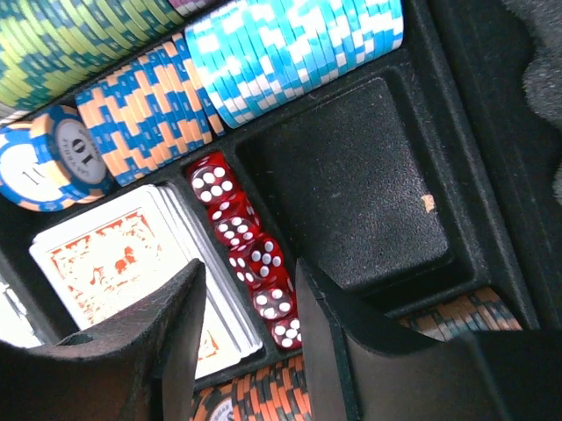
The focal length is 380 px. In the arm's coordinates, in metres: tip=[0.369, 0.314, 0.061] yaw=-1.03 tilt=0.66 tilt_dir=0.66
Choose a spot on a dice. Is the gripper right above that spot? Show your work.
Dice: pixel (212, 179)
Where the gripper would land: (255, 256)
Error right in the picture ≈ -0.018 m
Error up in the picture ≈ 0.033 m
Picture right, in the arm's axes = (cos(yaw), sin(yaw)) = (cos(-1.03), sin(-1.03)) = (0.515, -0.857)
Picture up, in the arm's axes = (-sin(yaw), cos(yaw)) = (0.857, 0.515)
Move = error right × picture right + error up × picture up = -0.018 × (0.515, -0.857) + 0.033 × (0.857, 0.515) = (0.019, 0.032) m
New position = tip + move = (0.369, 0.314) + (0.019, 0.032) = (0.388, 0.346) m
Distance to move = √(0.019² + 0.032²) = 0.037 m
Lined up (within 0.02 m)? 0.037 ≥ 0.02, so no
